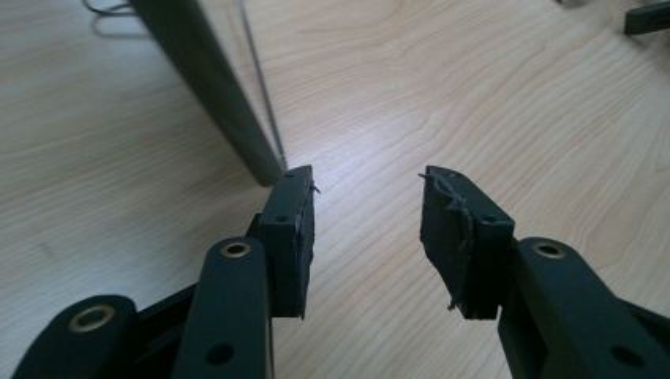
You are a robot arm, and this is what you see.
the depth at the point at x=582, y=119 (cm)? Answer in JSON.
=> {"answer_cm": 26.2}
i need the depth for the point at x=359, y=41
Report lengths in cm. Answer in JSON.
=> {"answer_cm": 23.7}
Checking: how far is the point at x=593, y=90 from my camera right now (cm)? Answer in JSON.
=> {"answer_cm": 28.2}
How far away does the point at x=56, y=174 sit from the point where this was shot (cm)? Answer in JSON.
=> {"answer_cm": 15.1}
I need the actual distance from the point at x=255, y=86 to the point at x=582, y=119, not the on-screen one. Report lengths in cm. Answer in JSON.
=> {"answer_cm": 24.5}
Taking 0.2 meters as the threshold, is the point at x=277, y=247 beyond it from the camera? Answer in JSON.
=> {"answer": false}
